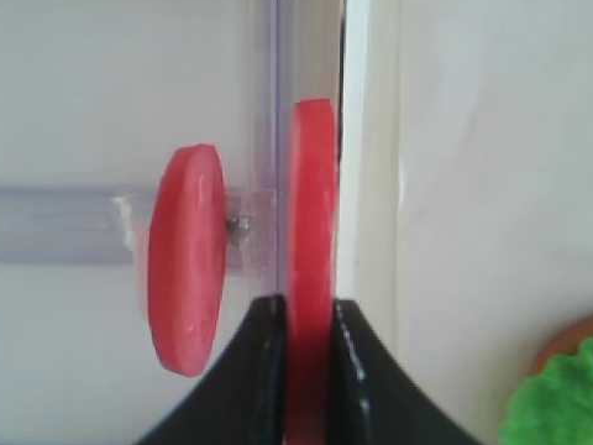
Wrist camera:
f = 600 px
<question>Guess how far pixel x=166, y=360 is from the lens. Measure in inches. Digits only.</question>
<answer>7.5</answer>
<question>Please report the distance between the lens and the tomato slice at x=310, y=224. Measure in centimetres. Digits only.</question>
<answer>10.3</answer>
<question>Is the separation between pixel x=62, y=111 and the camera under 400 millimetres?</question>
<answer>Yes.</answer>
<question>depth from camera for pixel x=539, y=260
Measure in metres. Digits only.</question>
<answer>0.255</answer>
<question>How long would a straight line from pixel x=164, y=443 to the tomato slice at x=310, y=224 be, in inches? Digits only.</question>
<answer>1.7</answer>
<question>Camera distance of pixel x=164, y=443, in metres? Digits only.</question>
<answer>0.072</answer>
